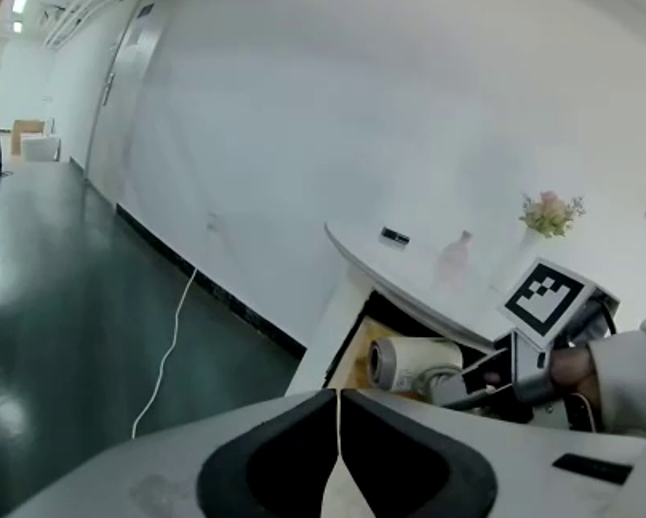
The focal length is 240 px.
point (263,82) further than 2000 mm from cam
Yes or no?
no
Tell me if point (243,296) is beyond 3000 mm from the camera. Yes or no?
no
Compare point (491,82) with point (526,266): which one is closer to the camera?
point (526,266)
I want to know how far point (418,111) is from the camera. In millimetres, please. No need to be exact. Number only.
755
